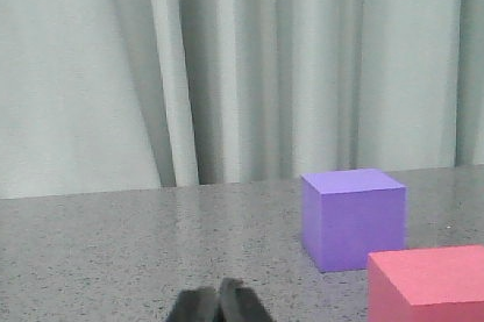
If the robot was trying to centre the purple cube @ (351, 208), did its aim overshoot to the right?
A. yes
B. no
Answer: B. no
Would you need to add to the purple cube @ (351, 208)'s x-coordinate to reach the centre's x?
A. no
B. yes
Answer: A. no
